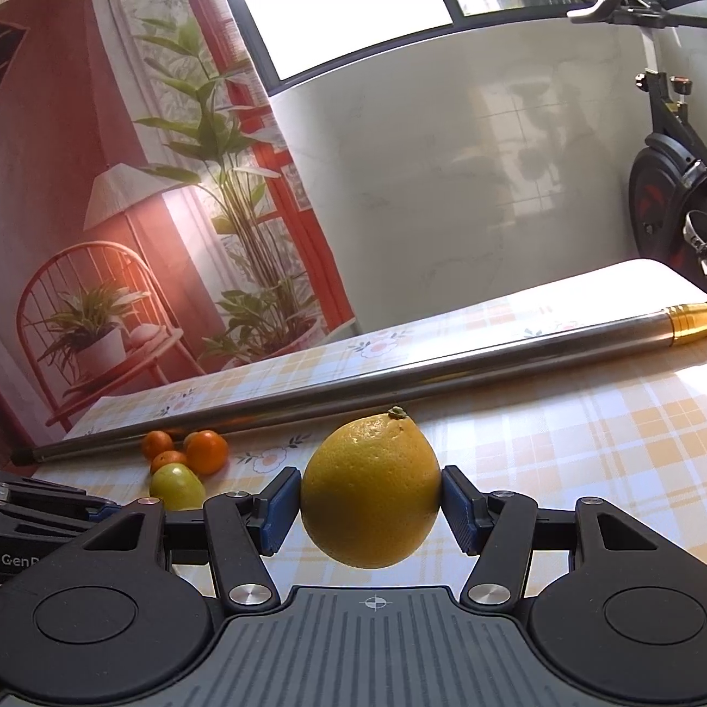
Q1. If the green fruit near (x=176, y=484) tows the yellow lemon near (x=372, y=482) behind it, which way is the pair heading in the image, right or left?
A1. left

Q2. To move the green fruit near (x=176, y=484) away from the middle of the image, do I slide it left or right?
A2. left

Q3. Should the photographer's focus distance for the yellow lemon be set nearer or farther compared with that for the green fruit near (x=176, y=484)?
A3. nearer

Q4. Adding atmospheric haze in post, where far objects fade toward gray, which of the green fruit near (x=176, y=484) or the yellow lemon would fade more toward gray?
A4. the green fruit

